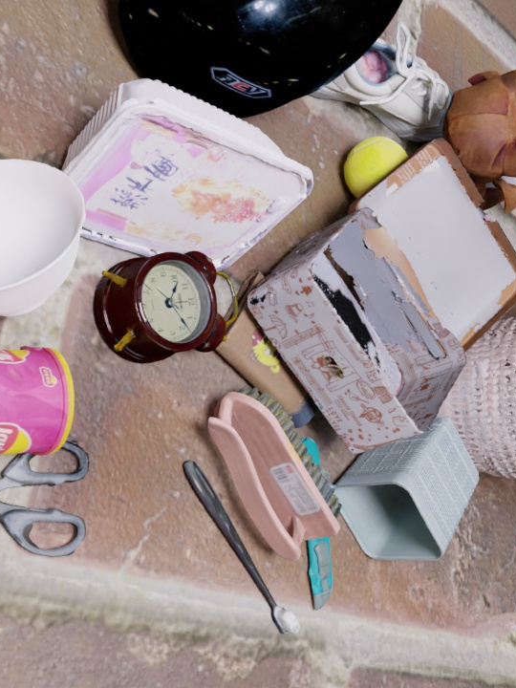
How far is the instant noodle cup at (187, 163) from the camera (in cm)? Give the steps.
Edge pixels: (73, 139), (268, 233)
Actual size across the view ~ 16.2 cm
Size in pixels = sqrt((268 - 73)**2 + (233 - 139)**2) = 216 px
Focal length ~ 880 px
Depth = focal length * actual size / size in pixels = 880 * 16.2 / 216 = 66.0 cm
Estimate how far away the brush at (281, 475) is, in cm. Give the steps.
Edge pixels: (224, 394), (308, 540)
Actual size across the view ~ 13.7 cm
Size in pixels = sqrt((308 - 224)**2 + (540 - 394)**2) = 168 px
Depth = focal length * actual size / size in pixels = 880 * 13.7 / 168 = 71.8 cm
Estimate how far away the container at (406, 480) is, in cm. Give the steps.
Edge pixels: (349, 530), (478, 471)
Actual size across the view ~ 13.3 cm
Size in pixels = sqrt((478 - 349)**2 + (530 - 471)**2) = 142 px
Depth = focal length * actual size / size in pixels = 880 * 13.3 / 142 = 82.4 cm
